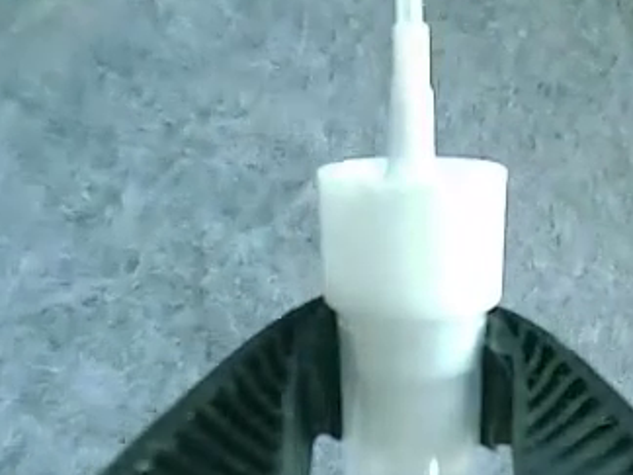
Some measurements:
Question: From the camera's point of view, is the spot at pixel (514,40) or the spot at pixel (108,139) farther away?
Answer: the spot at pixel (514,40)

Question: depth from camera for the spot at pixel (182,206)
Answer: 0.257 m

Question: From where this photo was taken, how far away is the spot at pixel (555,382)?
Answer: 0.108 m

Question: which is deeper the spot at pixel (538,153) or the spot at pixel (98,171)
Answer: the spot at pixel (538,153)

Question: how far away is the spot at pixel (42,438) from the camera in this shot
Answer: 0.243 m

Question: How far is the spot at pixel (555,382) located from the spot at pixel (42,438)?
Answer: 0.170 m

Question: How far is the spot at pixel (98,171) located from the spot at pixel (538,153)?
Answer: 0.152 m

